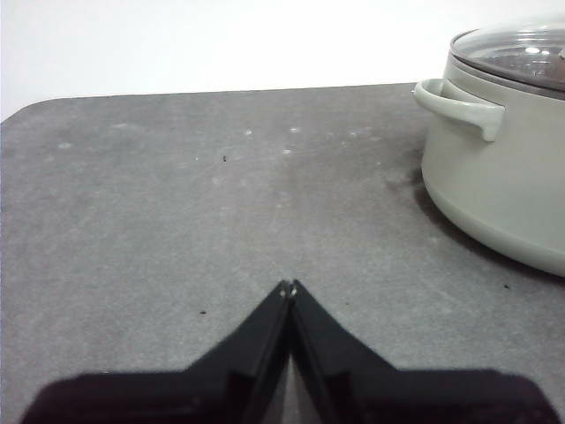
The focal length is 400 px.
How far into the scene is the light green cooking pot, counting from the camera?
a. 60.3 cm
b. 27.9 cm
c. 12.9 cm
b
